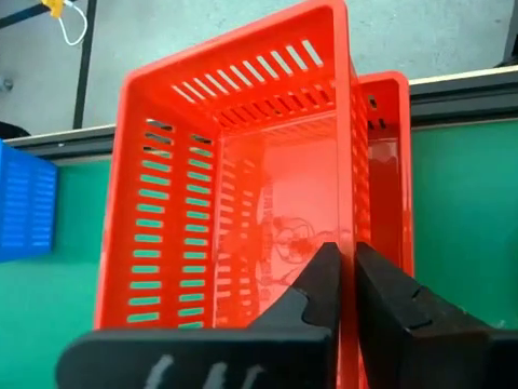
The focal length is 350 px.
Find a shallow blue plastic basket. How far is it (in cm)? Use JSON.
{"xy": [9, 178], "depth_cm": 30.6}
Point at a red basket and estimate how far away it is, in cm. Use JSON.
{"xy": [239, 189], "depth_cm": 19.3}
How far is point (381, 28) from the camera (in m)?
1.116
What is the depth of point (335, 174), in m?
0.172
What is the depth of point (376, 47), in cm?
111.8
